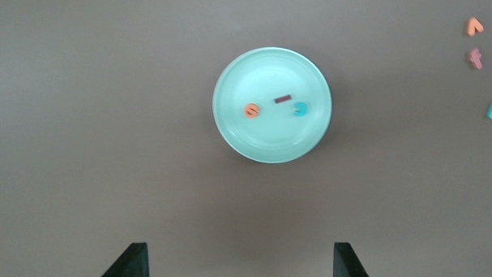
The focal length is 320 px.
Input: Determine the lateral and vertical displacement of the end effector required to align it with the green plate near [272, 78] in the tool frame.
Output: 28 millimeters to the right and 117 millimeters up
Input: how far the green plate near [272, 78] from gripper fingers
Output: around 401 millimeters
